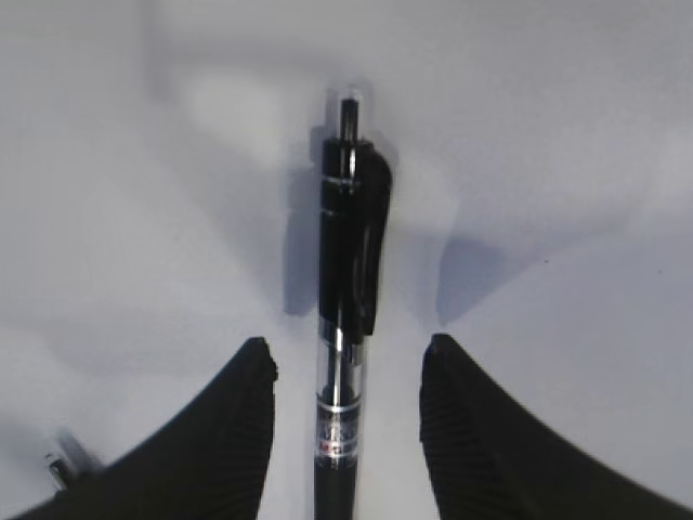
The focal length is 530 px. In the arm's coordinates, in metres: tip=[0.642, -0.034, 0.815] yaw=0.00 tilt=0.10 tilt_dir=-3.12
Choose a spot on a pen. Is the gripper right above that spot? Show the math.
Pen: pixel (349, 249)
Going straight down, the gripper lands at: (346, 331)
Offset right in the image ≈ 0.000 m
Offset up in the image ≈ 0.020 m
Image right, in the arm's axes = (cos(yaw), sin(yaw)) = (cos(0.00), sin(0.00)) = (1.000, 0.000)
Image up, in the arm's axes = (-sin(yaw), cos(yaw)) = (0.000, 1.000)
Move = offset right × image right + offset up × image up = 0.000 × (1.000, 0.000) + 0.020 × (0.000, 1.000) = (0.000, 0.020) m
Goal = tip + move = (0.642, -0.034) + (0.000, 0.020) = (0.642, -0.014) m
Length of the move = √(0.000² + 0.020²) = 0.02000 m
Lined up (within 0.02 m)? 0.02000 ≥ 0.02, so no
